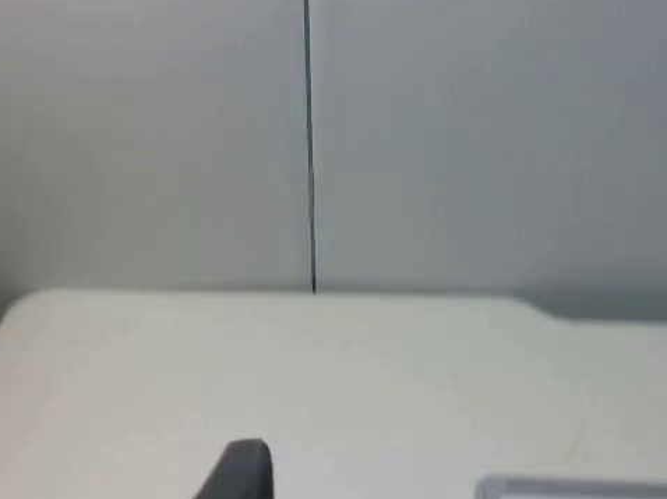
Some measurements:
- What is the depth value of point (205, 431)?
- roughly 702 millimeters
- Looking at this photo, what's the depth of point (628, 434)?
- roughly 696 millimeters
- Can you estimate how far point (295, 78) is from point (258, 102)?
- roughly 39 millimeters
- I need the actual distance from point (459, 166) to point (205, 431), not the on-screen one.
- roughly 317 millimeters
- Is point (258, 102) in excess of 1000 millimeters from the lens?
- nope
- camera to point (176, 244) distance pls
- roughly 832 millimeters
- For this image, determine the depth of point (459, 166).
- roughly 762 millimeters
